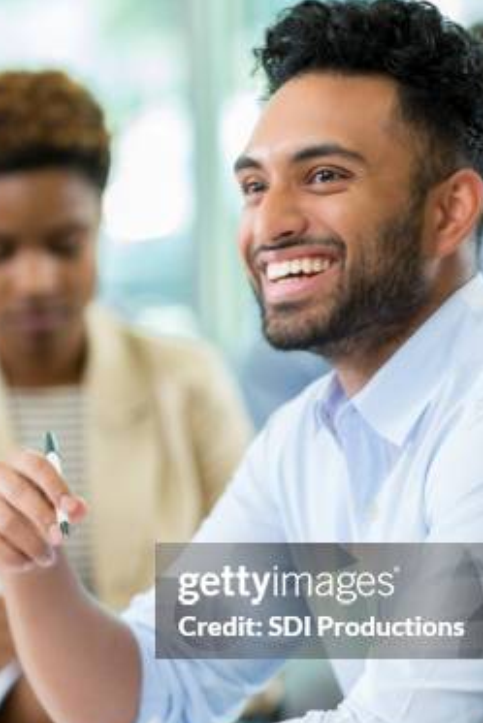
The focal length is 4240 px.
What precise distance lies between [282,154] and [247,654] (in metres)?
0.51

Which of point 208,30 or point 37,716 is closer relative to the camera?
point 37,716

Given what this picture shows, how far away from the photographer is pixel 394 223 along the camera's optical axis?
305 cm

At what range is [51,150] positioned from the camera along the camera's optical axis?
206 inches

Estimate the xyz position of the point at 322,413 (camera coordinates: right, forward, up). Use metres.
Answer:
(0.06, 3.23, -0.04)

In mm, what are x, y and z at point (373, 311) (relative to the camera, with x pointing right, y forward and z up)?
(96, 3082, 37)

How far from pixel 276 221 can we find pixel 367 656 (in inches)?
12.4

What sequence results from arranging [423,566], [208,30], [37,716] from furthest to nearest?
[208,30]
[37,716]
[423,566]

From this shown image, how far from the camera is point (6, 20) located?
8.51 metres

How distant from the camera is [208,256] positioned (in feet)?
27.4

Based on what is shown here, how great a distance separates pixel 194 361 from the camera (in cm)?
541

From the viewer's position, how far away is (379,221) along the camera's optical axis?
303 centimetres

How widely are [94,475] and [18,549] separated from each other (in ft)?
6.89

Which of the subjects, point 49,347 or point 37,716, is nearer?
point 37,716

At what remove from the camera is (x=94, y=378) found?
208 inches

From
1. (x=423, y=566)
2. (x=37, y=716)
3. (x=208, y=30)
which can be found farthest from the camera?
(x=208, y=30)

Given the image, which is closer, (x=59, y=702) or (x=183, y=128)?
(x=59, y=702)

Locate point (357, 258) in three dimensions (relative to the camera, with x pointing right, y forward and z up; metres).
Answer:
(0.08, 3.04, 0.07)

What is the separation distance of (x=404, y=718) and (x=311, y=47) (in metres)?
0.57

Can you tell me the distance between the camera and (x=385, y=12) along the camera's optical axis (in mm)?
3032

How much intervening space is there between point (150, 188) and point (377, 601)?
542 cm

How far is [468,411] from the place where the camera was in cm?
294

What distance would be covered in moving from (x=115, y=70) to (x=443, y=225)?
539cm
